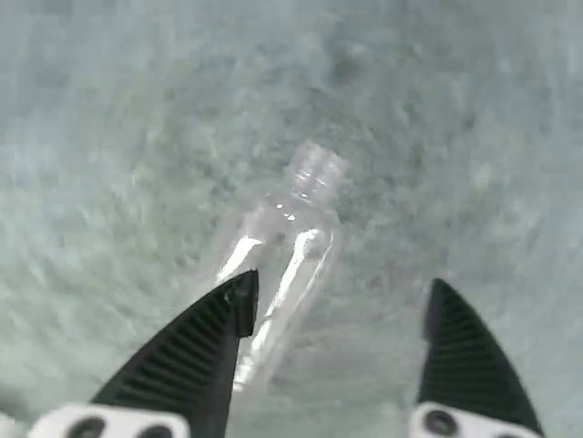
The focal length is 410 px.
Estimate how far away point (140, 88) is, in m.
0.148
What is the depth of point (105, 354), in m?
0.179
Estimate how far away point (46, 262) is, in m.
0.168
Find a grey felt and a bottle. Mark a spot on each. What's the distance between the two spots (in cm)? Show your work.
Grey felt: at (147, 109), depth ≈ 15.0 cm
Bottle: at (284, 237), depth ≈ 16.3 cm
Difference across the image ≈ 6.8 cm
Depth difference = 16.3 - 15.0 = 1.3 cm
Total distance = √(difference across the image² + depth difference²) = √(6.8² + 1.3²) = 6.9 cm
